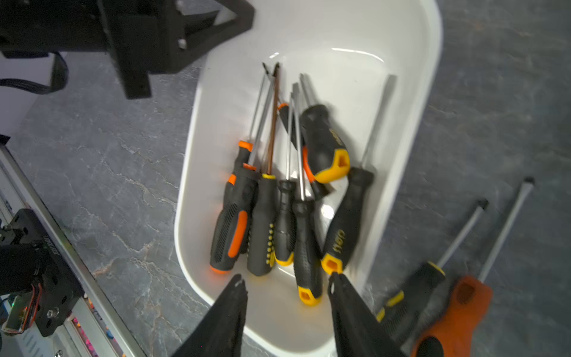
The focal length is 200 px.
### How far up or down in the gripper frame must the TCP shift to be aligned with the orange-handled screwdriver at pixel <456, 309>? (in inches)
2.8 inches down.

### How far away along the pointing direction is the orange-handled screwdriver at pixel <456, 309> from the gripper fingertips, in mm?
36 millimeters.

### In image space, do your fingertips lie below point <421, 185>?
Yes.

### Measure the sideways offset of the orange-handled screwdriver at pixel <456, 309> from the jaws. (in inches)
5.3 inches right.

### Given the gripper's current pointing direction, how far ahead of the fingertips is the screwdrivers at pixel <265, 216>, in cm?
9.0 centimeters.

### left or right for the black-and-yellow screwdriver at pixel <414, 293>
Right.

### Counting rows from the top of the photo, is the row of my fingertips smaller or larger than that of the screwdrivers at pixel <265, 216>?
Larger.

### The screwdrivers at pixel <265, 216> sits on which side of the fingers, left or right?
Left.

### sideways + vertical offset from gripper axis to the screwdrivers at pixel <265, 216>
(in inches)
0.8 inches left, then 1.2 inches down.

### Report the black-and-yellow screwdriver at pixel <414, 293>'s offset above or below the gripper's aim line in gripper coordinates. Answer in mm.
70 millimeters down.

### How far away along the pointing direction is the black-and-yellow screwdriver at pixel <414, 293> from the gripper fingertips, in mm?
47 millimeters.

